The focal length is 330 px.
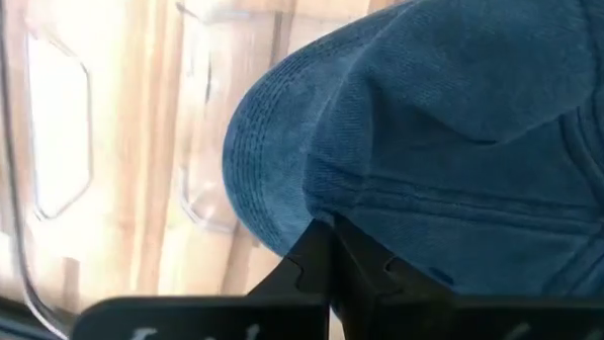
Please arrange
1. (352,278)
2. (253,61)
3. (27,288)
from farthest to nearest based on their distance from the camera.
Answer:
(27,288) > (253,61) > (352,278)

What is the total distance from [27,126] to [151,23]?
0.130m

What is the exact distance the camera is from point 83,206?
25.3 centimetres

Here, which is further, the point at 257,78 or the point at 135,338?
the point at 257,78

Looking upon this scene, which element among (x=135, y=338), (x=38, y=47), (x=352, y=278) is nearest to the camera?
(x=135, y=338)

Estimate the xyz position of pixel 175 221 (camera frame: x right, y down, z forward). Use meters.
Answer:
(-0.094, 0.038, 0.242)

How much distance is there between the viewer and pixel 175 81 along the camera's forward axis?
22.1cm

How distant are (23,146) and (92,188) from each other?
64mm

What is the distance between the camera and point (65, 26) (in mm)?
226

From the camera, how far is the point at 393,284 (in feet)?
0.205

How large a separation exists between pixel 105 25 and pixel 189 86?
7.1 centimetres

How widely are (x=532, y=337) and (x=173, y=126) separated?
9.02 inches

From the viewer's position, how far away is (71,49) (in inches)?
9.00

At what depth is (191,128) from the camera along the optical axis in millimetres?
226

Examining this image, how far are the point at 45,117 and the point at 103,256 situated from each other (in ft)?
0.374

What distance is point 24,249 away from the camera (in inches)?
10.67

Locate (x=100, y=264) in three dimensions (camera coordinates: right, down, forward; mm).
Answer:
(-162, 76, 260)

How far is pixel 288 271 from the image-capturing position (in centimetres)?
6.8

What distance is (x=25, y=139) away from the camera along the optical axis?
0.818 ft

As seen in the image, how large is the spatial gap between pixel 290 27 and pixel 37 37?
182 mm

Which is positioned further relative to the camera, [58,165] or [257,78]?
[58,165]

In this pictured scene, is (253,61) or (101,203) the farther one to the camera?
(101,203)

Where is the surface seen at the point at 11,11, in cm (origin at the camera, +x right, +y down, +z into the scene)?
(-20.3, -11.1, 23.0)
